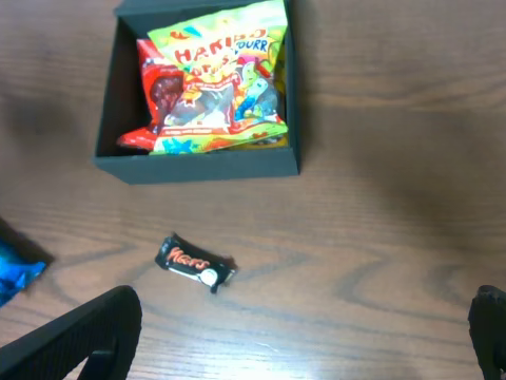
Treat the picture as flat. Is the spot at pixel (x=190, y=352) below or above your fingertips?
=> below
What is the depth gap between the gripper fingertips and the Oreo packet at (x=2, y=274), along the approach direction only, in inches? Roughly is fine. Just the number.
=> 8
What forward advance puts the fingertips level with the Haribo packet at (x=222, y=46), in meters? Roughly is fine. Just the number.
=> 0.31
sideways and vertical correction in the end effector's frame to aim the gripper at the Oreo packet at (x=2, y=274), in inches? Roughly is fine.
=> 12 to the left, 6 down
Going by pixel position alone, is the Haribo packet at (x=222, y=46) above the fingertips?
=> yes
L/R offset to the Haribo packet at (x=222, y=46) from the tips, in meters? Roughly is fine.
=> 0.08 to the left
